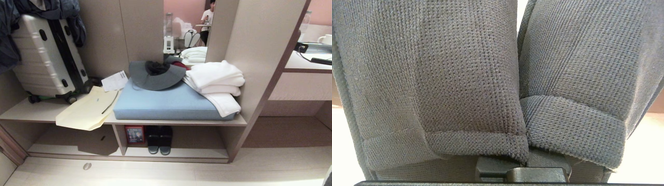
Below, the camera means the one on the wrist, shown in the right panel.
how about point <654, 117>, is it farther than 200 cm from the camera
No.
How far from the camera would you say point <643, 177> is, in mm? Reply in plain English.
Point <643, 177> sits 704 mm from the camera.
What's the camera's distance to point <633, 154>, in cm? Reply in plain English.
Point <633, 154> appears at a camera distance of 77.1 cm.
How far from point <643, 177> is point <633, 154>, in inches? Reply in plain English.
Going straight from point <633, 154> to point <643, 177> covers 3.9 in.
